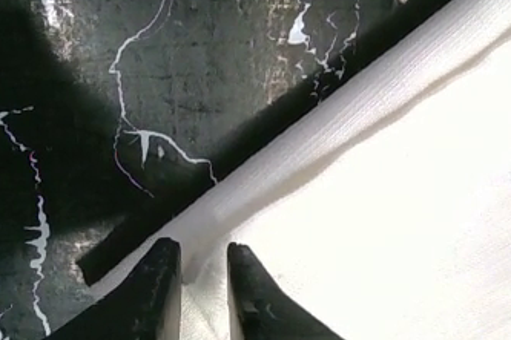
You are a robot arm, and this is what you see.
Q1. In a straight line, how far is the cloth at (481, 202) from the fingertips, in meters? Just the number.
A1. 0.108

